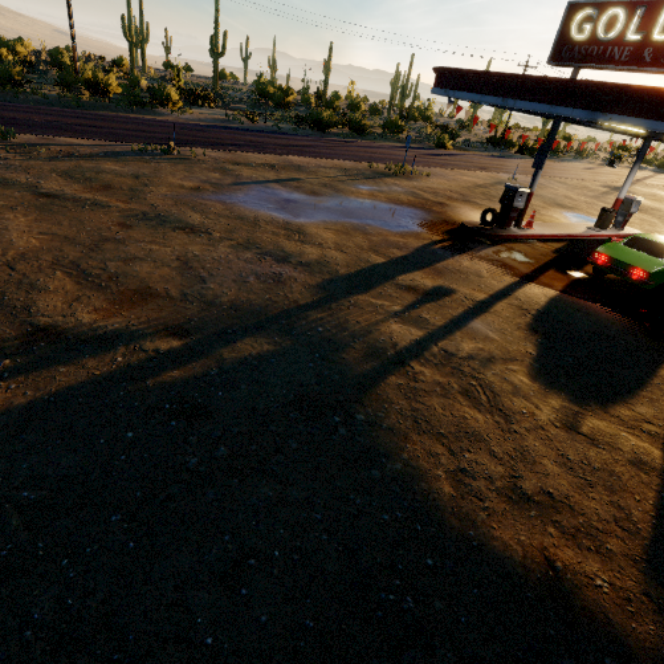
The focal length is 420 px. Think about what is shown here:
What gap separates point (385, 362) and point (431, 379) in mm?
803

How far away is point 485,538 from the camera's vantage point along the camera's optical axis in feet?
14.5

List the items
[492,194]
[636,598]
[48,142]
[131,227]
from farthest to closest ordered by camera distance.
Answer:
[492,194] → [48,142] → [131,227] → [636,598]

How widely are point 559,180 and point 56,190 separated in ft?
105

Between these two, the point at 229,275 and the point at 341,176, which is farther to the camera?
the point at 341,176

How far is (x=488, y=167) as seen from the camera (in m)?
30.5

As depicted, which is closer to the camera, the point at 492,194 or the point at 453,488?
the point at 453,488

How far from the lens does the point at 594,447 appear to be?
5.94 m

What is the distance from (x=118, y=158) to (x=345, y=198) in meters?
8.51

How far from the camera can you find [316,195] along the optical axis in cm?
1623

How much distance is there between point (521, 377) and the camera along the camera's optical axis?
7.36 metres

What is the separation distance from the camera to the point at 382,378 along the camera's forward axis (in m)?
6.64

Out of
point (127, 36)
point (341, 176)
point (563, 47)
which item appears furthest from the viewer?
point (127, 36)

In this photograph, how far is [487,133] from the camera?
65703 millimetres

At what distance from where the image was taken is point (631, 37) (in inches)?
433

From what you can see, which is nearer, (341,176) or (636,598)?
(636,598)

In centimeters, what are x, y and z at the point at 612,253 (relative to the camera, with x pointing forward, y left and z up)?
(1212, -810, 224)

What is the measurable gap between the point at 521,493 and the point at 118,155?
1741 cm

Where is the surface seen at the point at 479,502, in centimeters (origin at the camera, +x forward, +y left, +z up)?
(486, -171, -199)

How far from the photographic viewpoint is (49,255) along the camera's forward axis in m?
8.67

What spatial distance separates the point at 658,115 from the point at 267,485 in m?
10.9

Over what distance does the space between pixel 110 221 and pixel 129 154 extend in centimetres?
753

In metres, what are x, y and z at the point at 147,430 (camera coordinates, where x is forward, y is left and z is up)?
(5.12, 2.21, -1.19)
